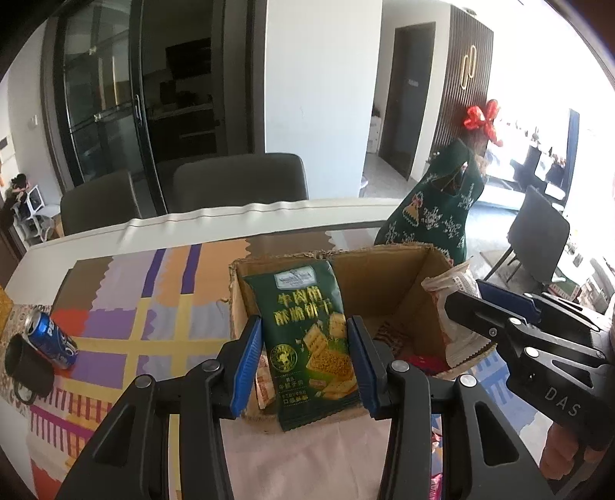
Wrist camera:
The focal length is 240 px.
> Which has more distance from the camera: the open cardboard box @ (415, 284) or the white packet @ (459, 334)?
open cardboard box
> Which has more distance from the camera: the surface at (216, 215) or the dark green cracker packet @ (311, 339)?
surface at (216, 215)
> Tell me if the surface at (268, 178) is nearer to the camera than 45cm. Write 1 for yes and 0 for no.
0
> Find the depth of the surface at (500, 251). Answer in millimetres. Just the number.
1703
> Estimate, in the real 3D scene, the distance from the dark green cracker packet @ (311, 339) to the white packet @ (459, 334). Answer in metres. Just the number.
0.089
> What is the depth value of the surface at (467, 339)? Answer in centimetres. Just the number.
11.1
